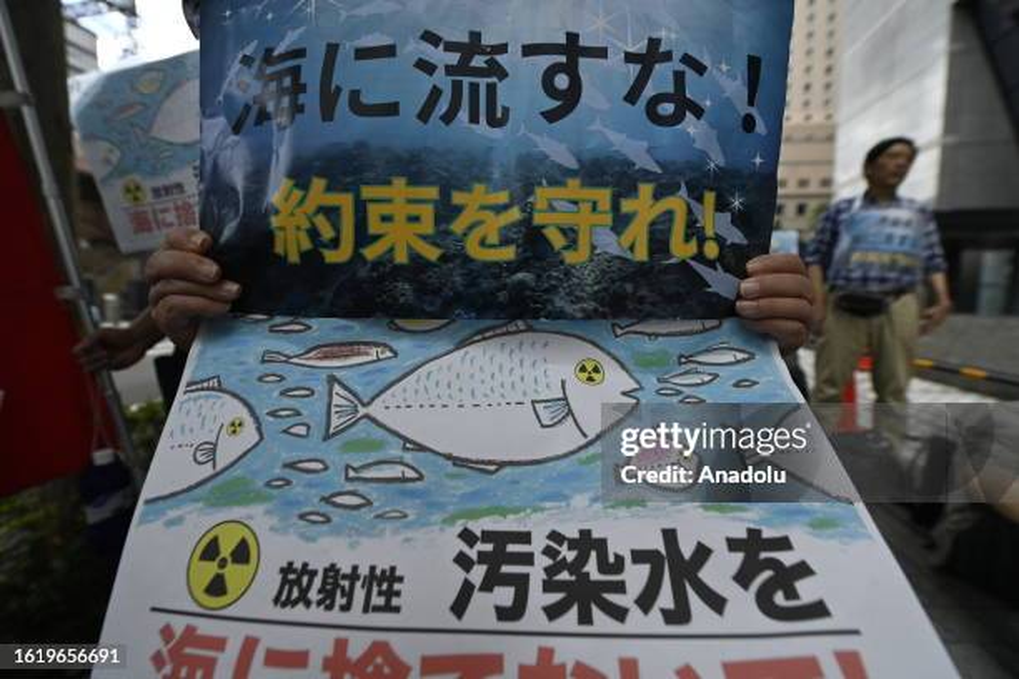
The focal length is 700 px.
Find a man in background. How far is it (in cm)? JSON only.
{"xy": [874, 280], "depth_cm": 256.9}
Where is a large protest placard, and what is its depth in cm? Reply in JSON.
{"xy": [142, 147], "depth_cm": 181.2}
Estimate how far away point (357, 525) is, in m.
0.905
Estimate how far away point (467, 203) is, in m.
0.996
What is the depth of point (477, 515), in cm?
90.5
